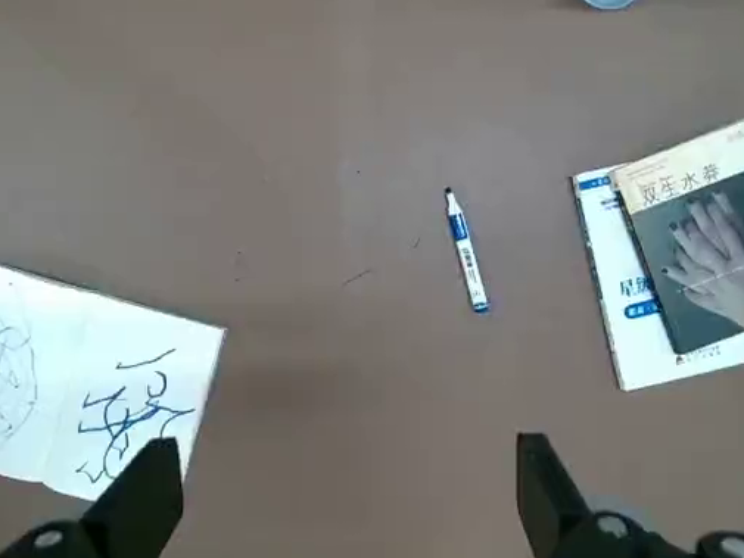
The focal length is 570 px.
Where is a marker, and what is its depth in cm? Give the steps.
Position in the image: (457, 220)
Endpoints: (449, 188), (482, 312)
Span in pixels = sqrt((482 - 449)^2 + (312 - 188)^2) = 128 px
Actual span: about 13.7 cm
Depth = focal length * actual span / span in pixels = 570 * 13.7 / 128 = 61.0 cm
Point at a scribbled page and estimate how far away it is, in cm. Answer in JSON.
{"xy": [5, 367], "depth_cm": 60.0}
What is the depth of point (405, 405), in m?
0.614
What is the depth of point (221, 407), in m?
0.611
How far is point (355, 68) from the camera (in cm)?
61.3
